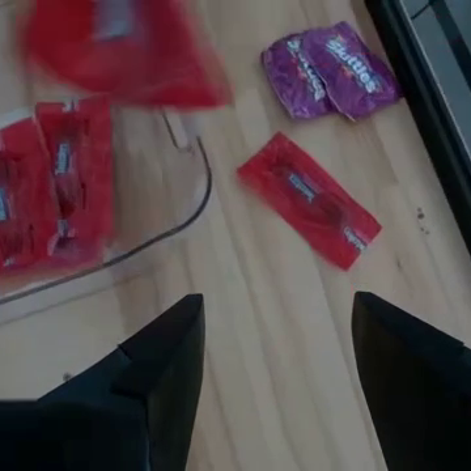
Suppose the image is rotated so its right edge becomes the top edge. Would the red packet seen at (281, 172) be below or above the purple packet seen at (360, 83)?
below
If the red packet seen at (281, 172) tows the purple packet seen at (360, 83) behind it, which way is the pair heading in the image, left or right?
left
